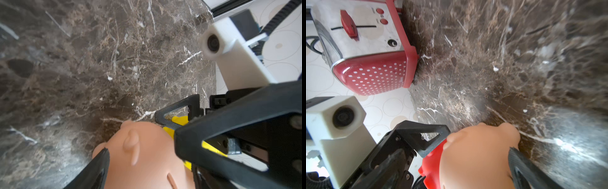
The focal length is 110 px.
- distance from fingertips to the red pig at 431,167: 6.7 inches.
